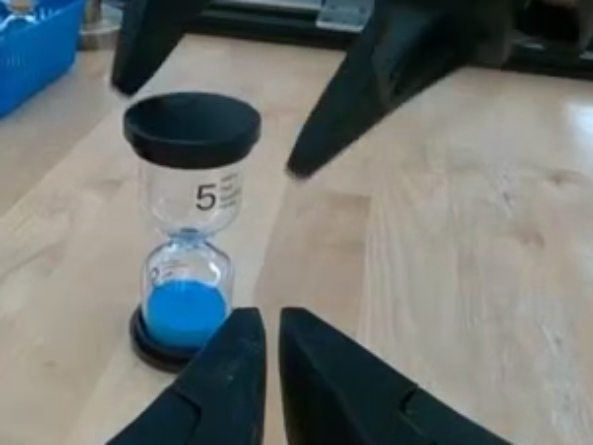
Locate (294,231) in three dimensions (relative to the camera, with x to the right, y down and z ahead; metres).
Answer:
(-0.002, 0.005, 0.340)

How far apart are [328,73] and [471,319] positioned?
0.322m

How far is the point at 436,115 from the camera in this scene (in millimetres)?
503

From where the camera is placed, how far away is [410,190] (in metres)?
0.394

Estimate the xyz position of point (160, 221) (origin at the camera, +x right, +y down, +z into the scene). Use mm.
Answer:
(-47, 0, 215)

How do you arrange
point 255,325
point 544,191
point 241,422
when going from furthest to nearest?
1. point 544,191
2. point 255,325
3. point 241,422

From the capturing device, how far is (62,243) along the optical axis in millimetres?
305

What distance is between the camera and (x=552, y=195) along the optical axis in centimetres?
40.9

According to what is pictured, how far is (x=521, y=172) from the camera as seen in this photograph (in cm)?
43.2

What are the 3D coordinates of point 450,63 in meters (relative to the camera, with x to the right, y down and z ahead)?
(0.048, -0.051, 0.212)

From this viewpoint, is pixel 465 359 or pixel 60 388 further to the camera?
pixel 465 359

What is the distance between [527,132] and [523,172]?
0.069m

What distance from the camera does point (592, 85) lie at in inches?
23.37

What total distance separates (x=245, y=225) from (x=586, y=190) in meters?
0.219

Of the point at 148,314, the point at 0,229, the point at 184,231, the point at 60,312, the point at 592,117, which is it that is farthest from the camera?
the point at 592,117

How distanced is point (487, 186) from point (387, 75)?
236mm

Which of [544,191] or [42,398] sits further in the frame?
[544,191]

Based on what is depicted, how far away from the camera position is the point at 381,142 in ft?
1.476

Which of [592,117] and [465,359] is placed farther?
[592,117]

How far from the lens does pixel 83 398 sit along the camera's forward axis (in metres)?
0.224

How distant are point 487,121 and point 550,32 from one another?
0.985 feet

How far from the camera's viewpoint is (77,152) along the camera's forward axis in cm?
38.9

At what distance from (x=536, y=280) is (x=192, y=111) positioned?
7.88 inches
